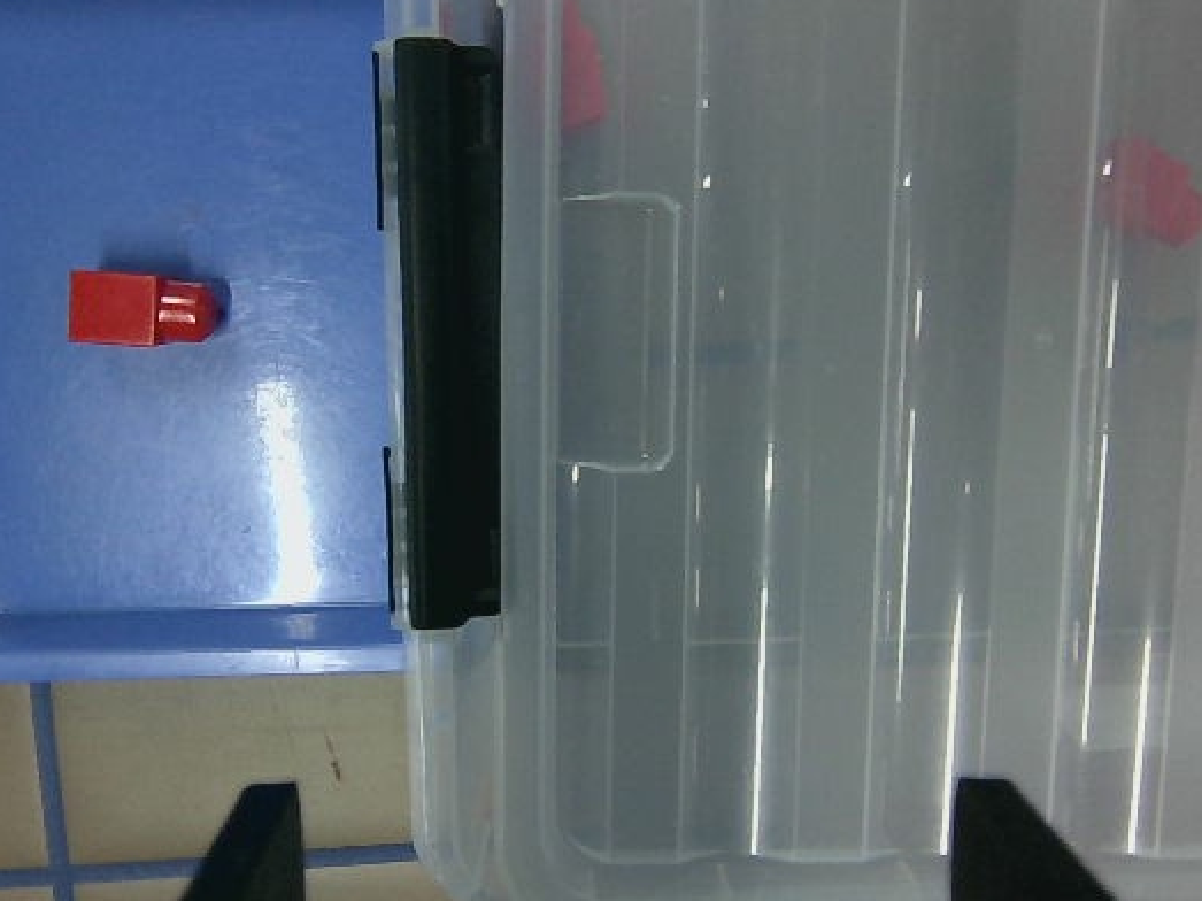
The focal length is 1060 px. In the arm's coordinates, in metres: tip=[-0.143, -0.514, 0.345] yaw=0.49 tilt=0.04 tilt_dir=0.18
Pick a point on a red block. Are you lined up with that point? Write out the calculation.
Red block: pixel (139, 309)
Where the gripper would land: (551, 447)
Gap right in the picture ≈ -0.176 m
Gap up in the picture ≈ 0.068 m
Picture right, in the arm's axes = (cos(yaw), sin(yaw)) = (cos(0.49), sin(0.49)) = (0.882, 0.471)
Picture up, in the arm's axes = (-sin(yaw), cos(yaw)) = (-0.471, 0.882)
Move = gap right * picture right + gap up * picture up = -0.176 * (0.882, 0.471) + 0.068 * (-0.471, 0.882) = (-0.187, -0.023) m
New position = tip + move = (-0.143, -0.514) + (-0.187, -0.023) = (-0.330, -0.537) m
Distance to move = sqrt((-0.187)^2 + (-0.023)^2) = 0.188 m
Lined up (within 0.02 m)? 0.188 >= 0.02, so no
